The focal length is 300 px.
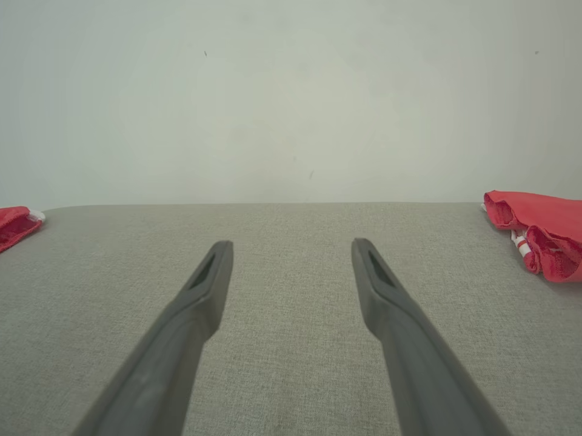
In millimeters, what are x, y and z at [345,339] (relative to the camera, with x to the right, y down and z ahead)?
(42, 93, 220)

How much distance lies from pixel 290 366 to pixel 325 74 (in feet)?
1.680

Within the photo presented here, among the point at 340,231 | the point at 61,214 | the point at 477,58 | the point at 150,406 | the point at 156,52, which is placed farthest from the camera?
the point at 156,52

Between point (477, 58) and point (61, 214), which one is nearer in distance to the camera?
point (477, 58)

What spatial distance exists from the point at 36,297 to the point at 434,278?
40.7cm

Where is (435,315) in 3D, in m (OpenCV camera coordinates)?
(0.117, 0.079, 0.229)

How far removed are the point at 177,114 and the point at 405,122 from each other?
0.466m

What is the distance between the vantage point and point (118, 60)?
0.640 m

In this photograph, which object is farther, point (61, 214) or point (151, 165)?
point (151, 165)

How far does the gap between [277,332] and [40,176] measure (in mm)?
901

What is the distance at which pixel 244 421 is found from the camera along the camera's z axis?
0.582 ft

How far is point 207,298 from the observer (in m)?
0.084

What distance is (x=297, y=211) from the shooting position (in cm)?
44.5

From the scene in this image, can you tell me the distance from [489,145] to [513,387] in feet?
1.604

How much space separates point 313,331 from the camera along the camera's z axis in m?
0.230

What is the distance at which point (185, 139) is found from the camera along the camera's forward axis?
26.44 inches

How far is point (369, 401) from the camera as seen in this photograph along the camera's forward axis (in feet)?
0.584

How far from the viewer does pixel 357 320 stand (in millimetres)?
234

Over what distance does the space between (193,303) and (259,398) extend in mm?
144

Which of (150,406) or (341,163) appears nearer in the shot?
(150,406)

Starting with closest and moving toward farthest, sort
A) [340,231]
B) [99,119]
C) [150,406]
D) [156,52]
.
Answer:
1. [150,406]
2. [340,231]
3. [156,52]
4. [99,119]

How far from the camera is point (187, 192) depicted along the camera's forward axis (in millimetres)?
725

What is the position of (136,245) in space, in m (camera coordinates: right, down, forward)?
(-0.198, 0.036, 0.387)
